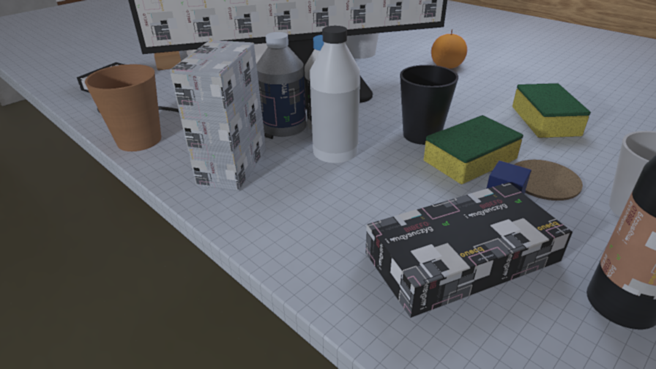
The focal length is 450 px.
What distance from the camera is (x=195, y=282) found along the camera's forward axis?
1.38 metres

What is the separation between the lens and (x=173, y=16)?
2.292ft

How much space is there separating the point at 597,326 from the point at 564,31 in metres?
0.88

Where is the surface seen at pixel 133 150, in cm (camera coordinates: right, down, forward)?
(-27.9, -4.9, 65.0)

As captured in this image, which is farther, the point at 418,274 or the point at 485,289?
the point at 485,289

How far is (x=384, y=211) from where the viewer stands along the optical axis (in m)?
0.53

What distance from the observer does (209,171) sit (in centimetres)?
56.0

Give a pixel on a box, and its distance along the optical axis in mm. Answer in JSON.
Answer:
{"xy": [220, 113], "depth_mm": 506}

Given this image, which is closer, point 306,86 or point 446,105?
point 446,105

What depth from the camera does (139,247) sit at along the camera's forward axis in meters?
1.51

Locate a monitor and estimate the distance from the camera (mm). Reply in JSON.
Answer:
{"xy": [275, 15], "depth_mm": 732}

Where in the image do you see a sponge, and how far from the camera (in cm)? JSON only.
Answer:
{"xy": [471, 148], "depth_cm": 57.0}

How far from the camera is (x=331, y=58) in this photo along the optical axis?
54.6cm

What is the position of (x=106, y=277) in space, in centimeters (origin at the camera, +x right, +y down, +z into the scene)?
(-68.4, 28.8, 139.8)

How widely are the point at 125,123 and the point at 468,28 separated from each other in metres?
0.83

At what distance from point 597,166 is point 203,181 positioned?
0.51m

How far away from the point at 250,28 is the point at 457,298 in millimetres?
537

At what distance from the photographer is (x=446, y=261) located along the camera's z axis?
40.7 centimetres

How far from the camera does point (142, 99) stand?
610 mm

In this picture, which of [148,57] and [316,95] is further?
[148,57]
